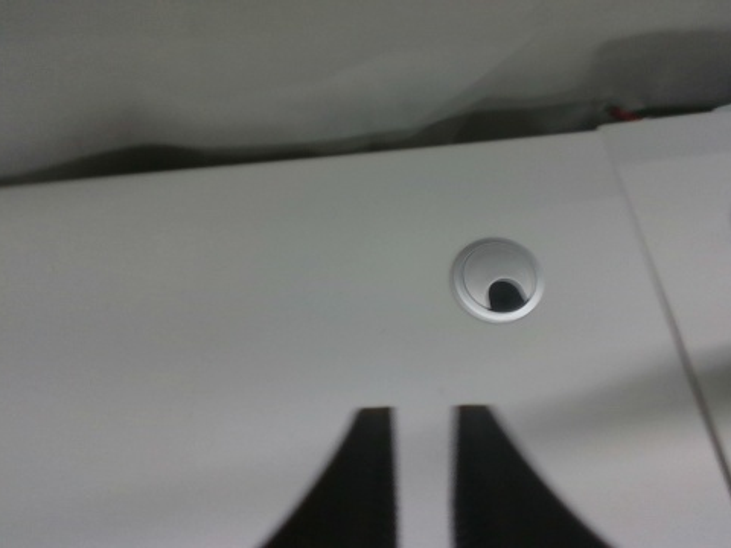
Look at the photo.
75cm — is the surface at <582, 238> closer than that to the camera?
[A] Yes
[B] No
A
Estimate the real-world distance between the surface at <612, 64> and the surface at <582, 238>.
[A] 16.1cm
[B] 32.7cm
A
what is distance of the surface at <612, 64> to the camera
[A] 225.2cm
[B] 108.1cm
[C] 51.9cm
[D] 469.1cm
C
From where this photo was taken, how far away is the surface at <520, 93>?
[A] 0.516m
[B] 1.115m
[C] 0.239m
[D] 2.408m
A
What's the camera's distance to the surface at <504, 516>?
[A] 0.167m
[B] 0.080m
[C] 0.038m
B
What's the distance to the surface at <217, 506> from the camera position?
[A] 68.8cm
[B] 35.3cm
B
